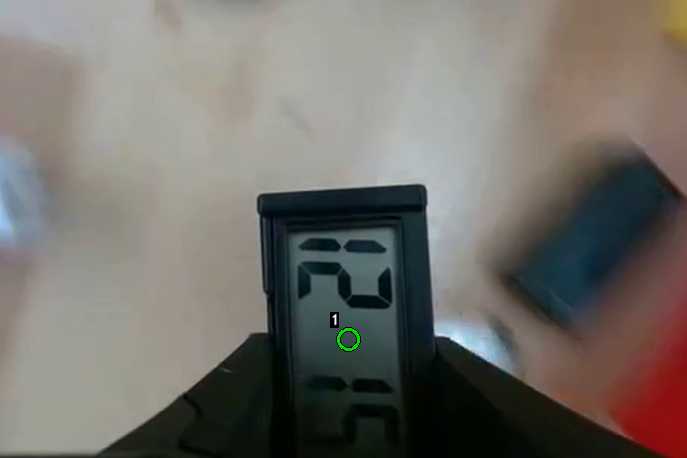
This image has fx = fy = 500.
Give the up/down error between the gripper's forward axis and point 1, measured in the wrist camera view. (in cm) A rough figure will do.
1 centimeter up.
